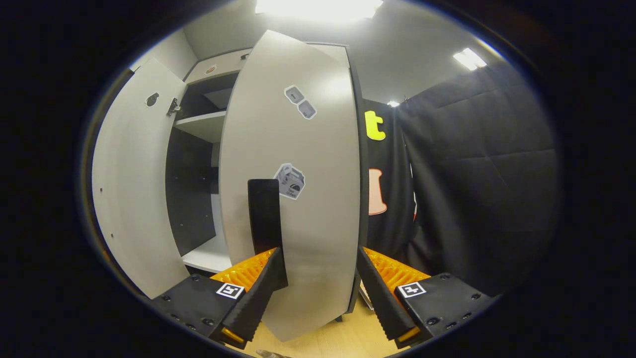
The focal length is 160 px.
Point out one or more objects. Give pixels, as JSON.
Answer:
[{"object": "dark handle", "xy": [265, 217]}]

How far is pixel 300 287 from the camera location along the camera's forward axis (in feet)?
1.040

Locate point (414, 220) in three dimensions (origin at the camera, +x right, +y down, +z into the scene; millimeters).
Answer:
(703, 316, 984)

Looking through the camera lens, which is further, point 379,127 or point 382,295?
point 379,127

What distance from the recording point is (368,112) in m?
1.089

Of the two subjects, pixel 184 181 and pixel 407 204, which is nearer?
pixel 184 181

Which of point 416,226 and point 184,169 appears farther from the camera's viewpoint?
point 416,226

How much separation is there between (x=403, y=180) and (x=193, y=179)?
3.962ft

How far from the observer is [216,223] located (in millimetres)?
585

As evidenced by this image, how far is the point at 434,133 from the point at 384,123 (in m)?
0.435

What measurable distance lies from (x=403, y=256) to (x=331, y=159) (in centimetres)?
110.5

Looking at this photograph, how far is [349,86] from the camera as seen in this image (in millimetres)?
337

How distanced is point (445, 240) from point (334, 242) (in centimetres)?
81.0

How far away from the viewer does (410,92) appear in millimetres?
1017

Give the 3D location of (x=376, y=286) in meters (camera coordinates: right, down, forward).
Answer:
(0.041, 0.084, 0.085)

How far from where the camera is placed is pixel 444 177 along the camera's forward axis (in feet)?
2.359

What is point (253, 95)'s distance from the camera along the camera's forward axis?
0.289 meters

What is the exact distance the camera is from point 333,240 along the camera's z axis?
1.086 feet
